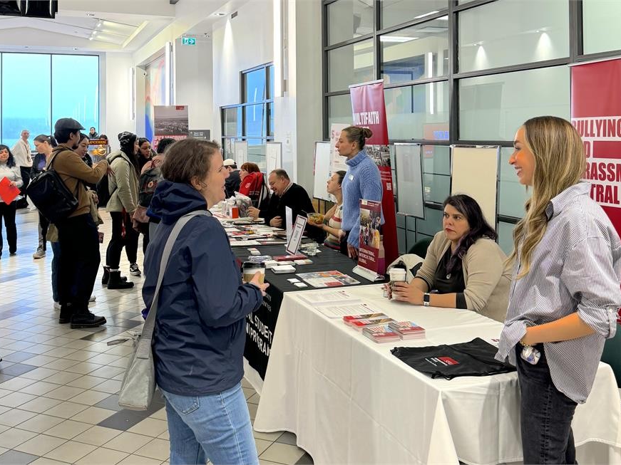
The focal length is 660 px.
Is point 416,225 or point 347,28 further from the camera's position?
point 347,28

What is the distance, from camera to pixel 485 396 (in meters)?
2.07

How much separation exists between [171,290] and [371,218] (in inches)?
74.8

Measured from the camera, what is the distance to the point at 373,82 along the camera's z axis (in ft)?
18.9

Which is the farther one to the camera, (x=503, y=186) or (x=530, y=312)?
(x=503, y=186)

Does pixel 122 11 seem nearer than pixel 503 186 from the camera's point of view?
No

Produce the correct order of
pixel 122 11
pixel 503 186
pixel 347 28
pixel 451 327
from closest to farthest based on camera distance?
pixel 451 327, pixel 503 186, pixel 347 28, pixel 122 11

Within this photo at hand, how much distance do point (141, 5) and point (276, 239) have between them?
8465 millimetres

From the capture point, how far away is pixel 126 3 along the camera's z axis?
38.9 ft

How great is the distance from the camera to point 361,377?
2.47 meters

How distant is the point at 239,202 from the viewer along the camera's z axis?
23.2 feet

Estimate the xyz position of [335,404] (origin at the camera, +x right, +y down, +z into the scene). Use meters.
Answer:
(0.10, 0.70, 2.69)

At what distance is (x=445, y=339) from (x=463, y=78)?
3588mm

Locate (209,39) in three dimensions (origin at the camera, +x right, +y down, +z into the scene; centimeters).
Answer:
(-214, -408, 1389)

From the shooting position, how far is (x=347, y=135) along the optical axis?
195 inches

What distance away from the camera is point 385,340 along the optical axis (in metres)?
2.49

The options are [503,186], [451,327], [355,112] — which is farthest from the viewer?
[355,112]

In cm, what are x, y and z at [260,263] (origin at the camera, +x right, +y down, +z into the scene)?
(-18, 11, 233)

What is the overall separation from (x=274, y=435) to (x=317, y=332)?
76cm

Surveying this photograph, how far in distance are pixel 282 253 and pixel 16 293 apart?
11.8 feet

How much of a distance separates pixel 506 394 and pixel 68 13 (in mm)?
11895

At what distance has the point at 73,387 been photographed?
4131 mm

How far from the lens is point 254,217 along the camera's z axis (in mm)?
6863
